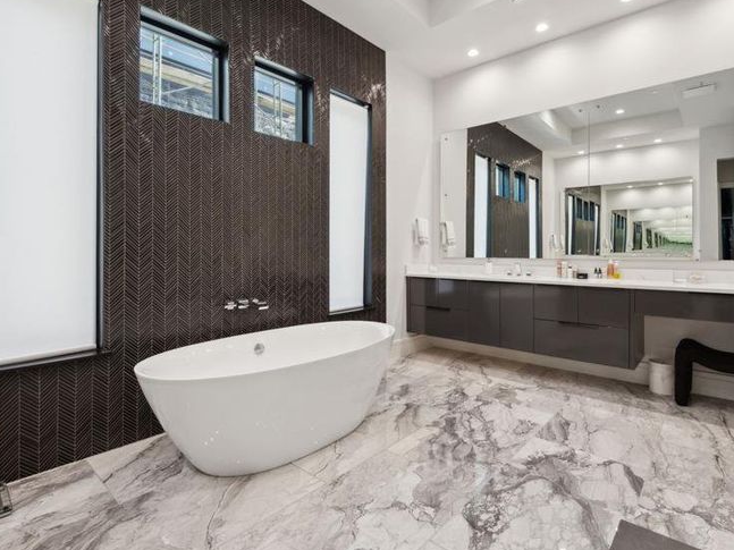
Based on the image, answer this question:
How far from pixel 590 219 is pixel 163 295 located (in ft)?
10.4

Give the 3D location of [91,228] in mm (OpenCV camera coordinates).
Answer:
(-1418, -245, 2162)

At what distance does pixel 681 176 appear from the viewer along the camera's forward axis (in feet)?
9.58

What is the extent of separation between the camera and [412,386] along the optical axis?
10.5ft

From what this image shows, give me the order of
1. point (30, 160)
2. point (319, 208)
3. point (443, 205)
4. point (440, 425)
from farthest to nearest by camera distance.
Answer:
point (443, 205) → point (319, 208) → point (440, 425) → point (30, 160)

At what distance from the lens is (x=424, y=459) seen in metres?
2.11

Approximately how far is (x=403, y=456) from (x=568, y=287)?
171 centimetres

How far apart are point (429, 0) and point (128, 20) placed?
2.28 meters

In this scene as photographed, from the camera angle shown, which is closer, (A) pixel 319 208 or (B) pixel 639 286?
(B) pixel 639 286

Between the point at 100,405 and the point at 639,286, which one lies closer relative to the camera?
the point at 100,405

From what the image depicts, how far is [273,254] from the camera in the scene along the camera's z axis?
289 centimetres

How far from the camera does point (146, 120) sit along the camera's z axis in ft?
7.36

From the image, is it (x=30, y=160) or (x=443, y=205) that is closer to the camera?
(x=30, y=160)

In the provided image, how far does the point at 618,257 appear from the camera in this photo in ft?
10.5

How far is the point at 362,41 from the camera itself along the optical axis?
138 inches

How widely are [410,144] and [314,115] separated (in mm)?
1262

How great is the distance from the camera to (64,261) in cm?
209

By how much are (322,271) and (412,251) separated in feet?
4.06

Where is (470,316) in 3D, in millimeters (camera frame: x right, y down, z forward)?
(885, 351, 3552)

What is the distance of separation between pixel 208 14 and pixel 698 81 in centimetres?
329

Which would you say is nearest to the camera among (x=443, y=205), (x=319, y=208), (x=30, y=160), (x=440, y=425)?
(x=30, y=160)

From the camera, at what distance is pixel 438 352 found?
13.9 ft

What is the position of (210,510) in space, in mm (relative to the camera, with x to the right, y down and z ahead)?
(-628, 946, 1744)
